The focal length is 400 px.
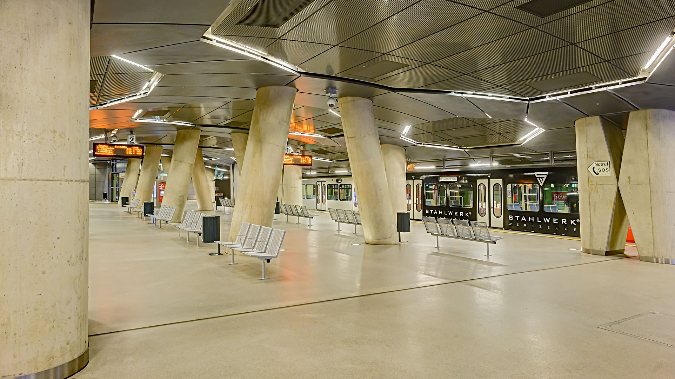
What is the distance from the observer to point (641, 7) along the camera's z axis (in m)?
5.37

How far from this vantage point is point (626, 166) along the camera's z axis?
10.5m

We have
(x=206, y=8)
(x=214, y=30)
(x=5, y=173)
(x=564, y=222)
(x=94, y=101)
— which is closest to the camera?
(x=5, y=173)

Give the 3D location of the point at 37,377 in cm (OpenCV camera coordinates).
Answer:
(-238, 149, 314)

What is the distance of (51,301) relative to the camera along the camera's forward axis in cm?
326

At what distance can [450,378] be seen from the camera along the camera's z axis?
3.28 meters

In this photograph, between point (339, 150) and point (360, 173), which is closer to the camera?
point (360, 173)

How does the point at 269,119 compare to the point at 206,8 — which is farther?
the point at 269,119

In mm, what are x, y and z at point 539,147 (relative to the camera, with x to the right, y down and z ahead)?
(7938, -1665, 15617)

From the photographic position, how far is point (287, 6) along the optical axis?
575cm

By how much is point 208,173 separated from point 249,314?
42.8 m

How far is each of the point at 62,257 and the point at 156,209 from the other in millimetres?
20519

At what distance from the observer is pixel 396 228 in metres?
13.2

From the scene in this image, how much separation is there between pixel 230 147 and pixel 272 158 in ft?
52.3

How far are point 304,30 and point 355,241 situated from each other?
26.4 ft

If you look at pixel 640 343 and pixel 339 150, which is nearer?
pixel 640 343

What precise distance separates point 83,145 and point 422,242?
11.0 m

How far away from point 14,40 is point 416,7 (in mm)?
4679

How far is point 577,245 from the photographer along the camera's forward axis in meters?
13.3

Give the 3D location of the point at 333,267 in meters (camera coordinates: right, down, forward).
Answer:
(-0.09, 1.65, 8.41)

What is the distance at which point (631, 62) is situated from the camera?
7344 millimetres

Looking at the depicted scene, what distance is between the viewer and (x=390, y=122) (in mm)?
14039

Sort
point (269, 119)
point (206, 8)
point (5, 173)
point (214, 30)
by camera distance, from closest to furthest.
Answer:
point (5, 173) < point (206, 8) < point (214, 30) < point (269, 119)
